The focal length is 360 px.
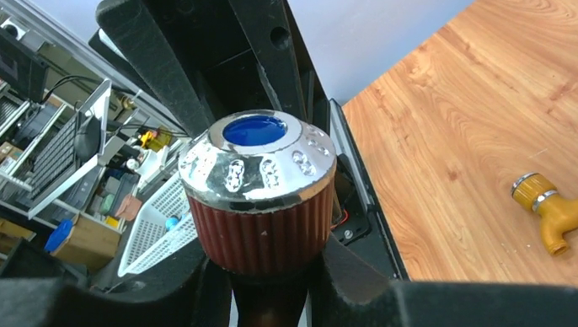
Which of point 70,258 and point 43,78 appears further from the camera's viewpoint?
point 70,258

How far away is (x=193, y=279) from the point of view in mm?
79

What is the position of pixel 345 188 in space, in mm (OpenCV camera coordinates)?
(96, 43, 619)

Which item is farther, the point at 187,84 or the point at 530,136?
the point at 530,136

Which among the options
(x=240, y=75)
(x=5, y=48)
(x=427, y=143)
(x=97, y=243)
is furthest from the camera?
(x=97, y=243)

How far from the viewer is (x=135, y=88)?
772 mm

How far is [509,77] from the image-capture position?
544 millimetres

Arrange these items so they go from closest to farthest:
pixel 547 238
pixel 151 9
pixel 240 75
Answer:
1. pixel 151 9
2. pixel 240 75
3. pixel 547 238

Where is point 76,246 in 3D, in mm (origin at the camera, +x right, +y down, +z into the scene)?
(-2310, 902, 3865)

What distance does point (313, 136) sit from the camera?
82 mm

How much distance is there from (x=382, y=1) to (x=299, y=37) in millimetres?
638

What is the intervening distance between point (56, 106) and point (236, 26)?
5.369 m

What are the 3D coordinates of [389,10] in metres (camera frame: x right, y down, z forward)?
(0.204, -0.310, 0.739)

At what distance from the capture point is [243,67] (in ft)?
0.594

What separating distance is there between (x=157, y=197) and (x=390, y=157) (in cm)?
76.1

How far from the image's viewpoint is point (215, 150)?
7.8 cm

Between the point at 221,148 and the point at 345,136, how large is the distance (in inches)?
27.14

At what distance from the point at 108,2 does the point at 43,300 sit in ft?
0.473

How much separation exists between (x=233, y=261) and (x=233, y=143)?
0.094ft

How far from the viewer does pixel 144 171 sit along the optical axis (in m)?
1.490

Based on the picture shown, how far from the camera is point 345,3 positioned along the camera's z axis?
2.389 feet

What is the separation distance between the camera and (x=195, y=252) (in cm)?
9.7

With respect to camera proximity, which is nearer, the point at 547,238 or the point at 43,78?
the point at 547,238
